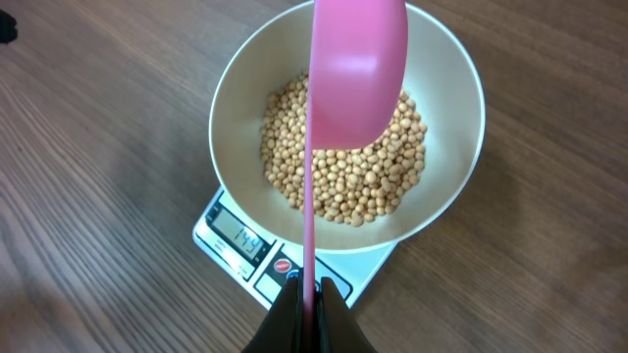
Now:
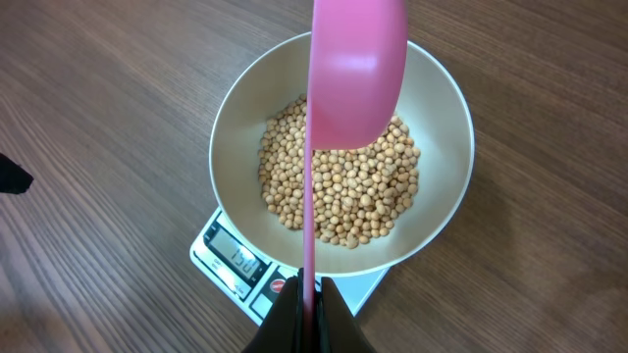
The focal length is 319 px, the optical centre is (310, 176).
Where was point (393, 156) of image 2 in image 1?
[399, 132]
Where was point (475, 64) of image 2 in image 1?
[484, 36]
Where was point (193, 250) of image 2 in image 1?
[196, 231]
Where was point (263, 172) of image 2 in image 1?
[265, 150]
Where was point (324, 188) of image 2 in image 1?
[327, 165]
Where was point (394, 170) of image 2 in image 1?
[400, 146]
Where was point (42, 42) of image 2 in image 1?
[36, 22]
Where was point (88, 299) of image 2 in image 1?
[93, 281]
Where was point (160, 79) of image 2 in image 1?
[158, 59]
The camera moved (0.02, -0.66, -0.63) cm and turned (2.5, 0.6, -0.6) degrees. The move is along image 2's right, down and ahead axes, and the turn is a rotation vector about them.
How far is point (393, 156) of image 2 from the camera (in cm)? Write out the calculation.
Same point in image 1: (399, 132)
Lens distortion: small
Corrected for the turn = (399, 132) rotated by (-2.5, -0.6, 0.6) degrees = (395, 147)
Parallax in y = 147 - 156 = -9 px, too small to triangulate
Estimated depth ≈ 24.5 cm
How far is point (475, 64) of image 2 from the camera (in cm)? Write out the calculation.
Same point in image 1: (484, 36)
Lens distortion: small
Corrected for the turn = (484, 36) rotated by (-2.5, -0.6, 0.6) degrees = (478, 55)
Parallax in y = 55 - 64 = -9 px, too small to triangulate
Estimated depth ≈ 30.6 cm
